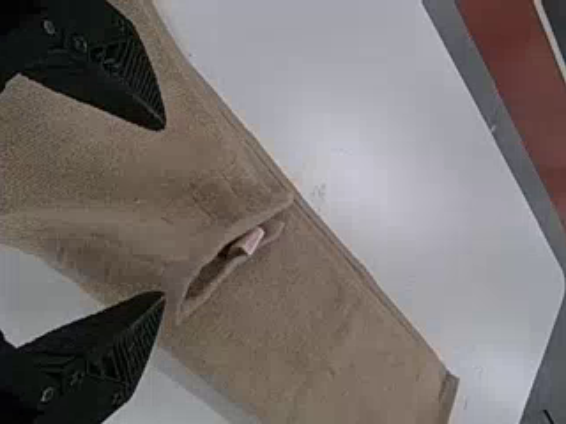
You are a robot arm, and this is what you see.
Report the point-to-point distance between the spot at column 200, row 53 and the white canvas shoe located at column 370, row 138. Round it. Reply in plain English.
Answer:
I can't answer that: there isn't a white canvas shoe in the photo.
